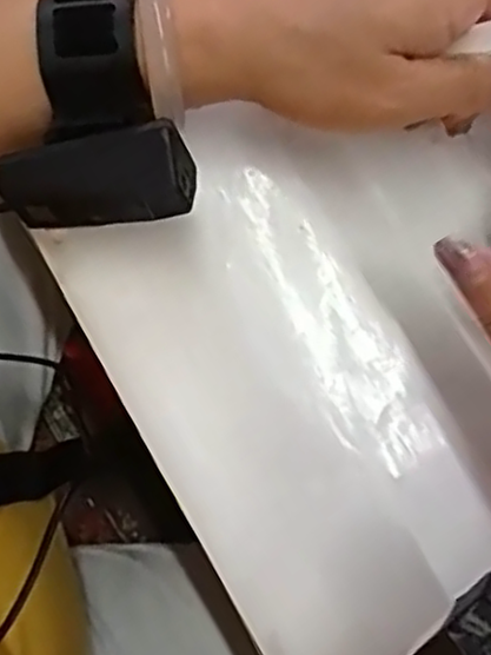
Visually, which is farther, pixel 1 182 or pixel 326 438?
pixel 326 438

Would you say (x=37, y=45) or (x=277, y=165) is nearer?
(x=37, y=45)

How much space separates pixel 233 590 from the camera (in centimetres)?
31.8

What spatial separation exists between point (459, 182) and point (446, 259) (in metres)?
0.09

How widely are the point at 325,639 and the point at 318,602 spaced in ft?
0.04

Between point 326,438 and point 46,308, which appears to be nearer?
point 326,438

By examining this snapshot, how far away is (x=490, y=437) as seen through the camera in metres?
0.33

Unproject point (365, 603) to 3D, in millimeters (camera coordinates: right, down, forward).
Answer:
(45, 103, 315)

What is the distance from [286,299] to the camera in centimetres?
32.6

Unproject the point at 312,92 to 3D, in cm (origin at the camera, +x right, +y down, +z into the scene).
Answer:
(2.4, -8.3, 26.7)

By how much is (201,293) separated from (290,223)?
4.8 centimetres

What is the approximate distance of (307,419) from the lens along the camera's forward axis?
32.4 cm

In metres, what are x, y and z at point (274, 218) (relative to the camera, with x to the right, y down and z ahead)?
(0.013, -0.047, 0.331)

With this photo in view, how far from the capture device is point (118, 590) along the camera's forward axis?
0.51 m

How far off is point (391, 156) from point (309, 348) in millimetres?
91

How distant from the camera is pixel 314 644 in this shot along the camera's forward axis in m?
0.32

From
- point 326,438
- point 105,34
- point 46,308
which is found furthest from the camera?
point 46,308

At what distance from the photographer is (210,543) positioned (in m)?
0.32

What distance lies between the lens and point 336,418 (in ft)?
1.07

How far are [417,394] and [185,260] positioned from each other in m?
0.11

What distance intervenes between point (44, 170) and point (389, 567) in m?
0.20

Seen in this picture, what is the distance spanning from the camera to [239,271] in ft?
1.07

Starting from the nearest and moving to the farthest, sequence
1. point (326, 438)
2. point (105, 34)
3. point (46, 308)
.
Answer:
point (105, 34)
point (326, 438)
point (46, 308)
